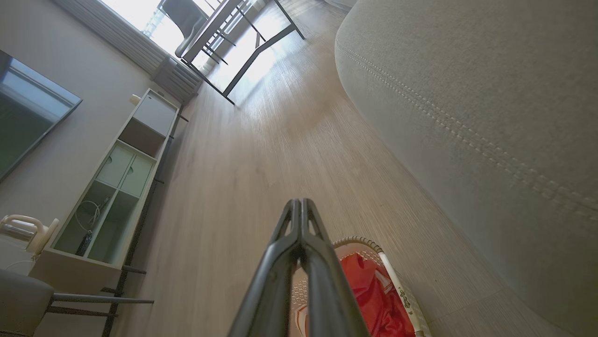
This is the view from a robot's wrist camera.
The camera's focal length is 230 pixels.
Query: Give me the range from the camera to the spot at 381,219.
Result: 54.8 cm
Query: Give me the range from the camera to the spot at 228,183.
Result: 119.5 cm
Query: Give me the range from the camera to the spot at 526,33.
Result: 16.5 cm
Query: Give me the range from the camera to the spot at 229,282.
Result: 81.0 cm
